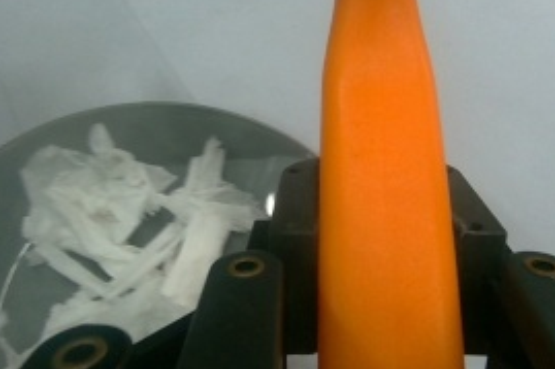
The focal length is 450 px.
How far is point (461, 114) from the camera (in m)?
0.248
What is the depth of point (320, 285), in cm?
7.6
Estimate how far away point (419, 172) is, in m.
0.079
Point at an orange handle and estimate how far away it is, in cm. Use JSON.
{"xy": [390, 320], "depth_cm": 7.0}
